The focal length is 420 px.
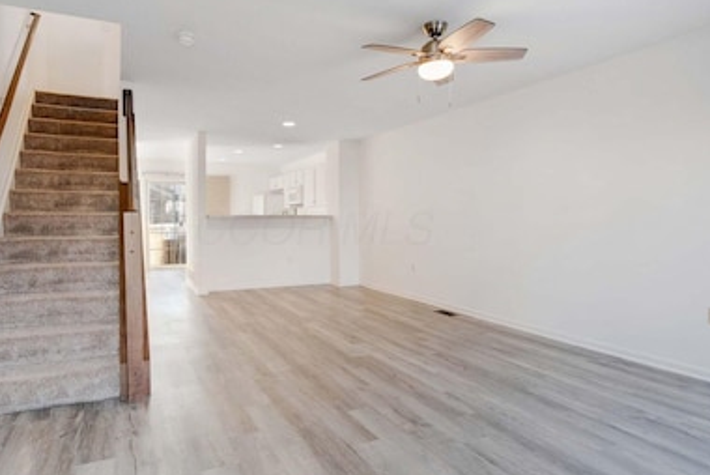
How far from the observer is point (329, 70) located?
351cm

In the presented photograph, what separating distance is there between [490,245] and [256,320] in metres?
2.64

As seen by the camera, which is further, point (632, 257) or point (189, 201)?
point (189, 201)

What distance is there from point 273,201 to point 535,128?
19.7ft

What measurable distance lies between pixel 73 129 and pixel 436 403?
4158 millimetres

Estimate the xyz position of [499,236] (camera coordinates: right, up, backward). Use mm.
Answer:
(1460, 23, -4558)

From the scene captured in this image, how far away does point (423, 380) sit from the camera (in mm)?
2976

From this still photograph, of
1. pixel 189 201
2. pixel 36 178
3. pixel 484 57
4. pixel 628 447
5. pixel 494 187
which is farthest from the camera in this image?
pixel 189 201

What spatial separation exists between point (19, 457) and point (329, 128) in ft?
15.6

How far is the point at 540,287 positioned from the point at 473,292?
0.84m

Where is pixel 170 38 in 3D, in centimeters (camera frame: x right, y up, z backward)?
(-131, 140, -277)

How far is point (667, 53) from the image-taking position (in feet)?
10.6

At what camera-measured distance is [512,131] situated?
14.3 ft

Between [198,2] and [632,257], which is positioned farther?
[632,257]

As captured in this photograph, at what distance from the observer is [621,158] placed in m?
3.53

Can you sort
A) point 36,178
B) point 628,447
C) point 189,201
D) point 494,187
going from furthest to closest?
point 189,201 → point 494,187 → point 36,178 → point 628,447

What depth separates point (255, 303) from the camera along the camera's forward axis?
5.33 m

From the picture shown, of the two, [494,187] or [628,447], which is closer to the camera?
[628,447]

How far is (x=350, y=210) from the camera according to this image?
681 cm

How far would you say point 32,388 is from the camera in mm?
2283

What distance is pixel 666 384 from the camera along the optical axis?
308 centimetres

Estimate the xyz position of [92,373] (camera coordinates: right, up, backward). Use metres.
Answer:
(-1.63, -0.83, -2.44)

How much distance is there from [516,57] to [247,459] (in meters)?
2.76
